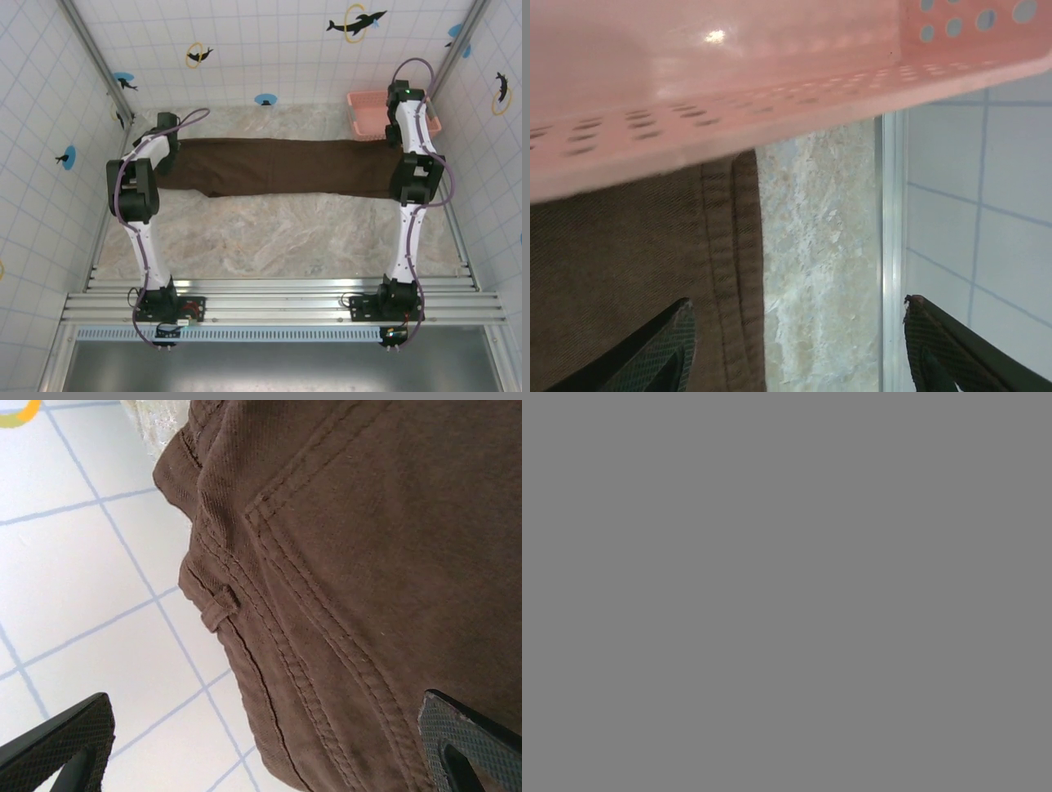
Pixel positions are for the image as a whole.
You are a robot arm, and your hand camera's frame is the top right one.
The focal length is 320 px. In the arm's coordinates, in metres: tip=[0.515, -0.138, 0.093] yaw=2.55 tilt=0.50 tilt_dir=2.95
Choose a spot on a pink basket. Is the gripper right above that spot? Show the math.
Pink basket: pixel (776, 73)
Going straight down, the gripper lands at: (728, 230)
Offset right in the image ≈ 0.029 m
Offset up in the image ≈ 0.076 m
Image right, in the arm's axes = (cos(yaw), sin(yaw)) = (cos(2.55), sin(2.55)) = (-0.830, 0.558)
Image up, in the arm's axes = (-sin(yaw), cos(yaw)) = (-0.558, -0.830)
Move = offset right · image right + offset up · image up = 0.029 · (-0.830, 0.558) + 0.076 · (-0.558, -0.830) = (-0.066, -0.047) m
Goal = tip + move = (0.515, -0.138) + (-0.066, -0.047) = (0.449, -0.185) m
Distance to move = √((-0.066)² + (-0.047)²) = 0.081 m
Lined up (within 0.02 m)? 0.081 ≥ 0.02, so no
